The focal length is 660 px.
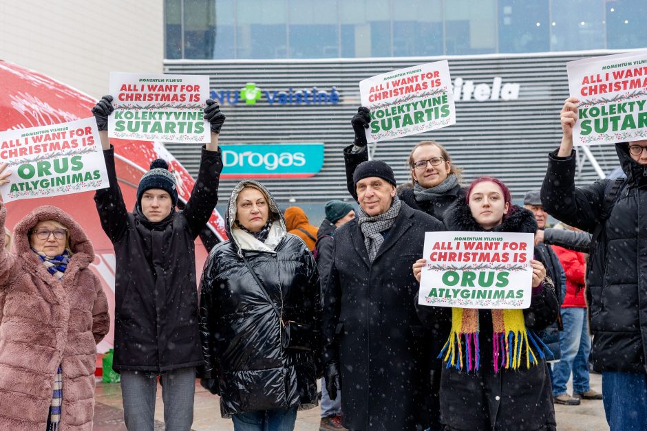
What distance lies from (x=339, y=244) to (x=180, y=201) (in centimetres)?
309

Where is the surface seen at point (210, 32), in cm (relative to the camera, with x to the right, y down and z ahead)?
(-338, -550, 1992)

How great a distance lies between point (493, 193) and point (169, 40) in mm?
17782

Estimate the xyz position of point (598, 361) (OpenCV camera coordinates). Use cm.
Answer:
(135, 72, 325)

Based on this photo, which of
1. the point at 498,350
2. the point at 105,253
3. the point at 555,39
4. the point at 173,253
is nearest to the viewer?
the point at 498,350

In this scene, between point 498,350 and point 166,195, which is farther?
point 166,195

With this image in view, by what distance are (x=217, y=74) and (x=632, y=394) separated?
60.0 feet

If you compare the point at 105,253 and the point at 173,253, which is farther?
the point at 105,253

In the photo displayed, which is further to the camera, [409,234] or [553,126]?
[553,126]

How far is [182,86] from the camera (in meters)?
4.32

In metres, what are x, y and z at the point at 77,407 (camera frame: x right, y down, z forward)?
(-1.38, 1.08, 3.72)

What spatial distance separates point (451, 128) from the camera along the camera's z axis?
19828mm

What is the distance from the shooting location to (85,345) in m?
3.83

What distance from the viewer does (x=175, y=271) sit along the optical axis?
3998mm

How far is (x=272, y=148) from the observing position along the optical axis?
784 inches

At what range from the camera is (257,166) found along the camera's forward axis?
19.7 meters

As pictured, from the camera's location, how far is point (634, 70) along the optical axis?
3.40 metres

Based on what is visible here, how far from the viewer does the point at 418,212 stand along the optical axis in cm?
396

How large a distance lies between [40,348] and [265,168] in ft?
53.4

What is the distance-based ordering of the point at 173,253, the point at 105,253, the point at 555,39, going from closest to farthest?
the point at 173,253, the point at 105,253, the point at 555,39

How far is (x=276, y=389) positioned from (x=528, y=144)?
17767mm

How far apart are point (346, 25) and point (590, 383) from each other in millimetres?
14535

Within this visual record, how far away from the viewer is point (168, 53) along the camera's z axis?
64.3ft
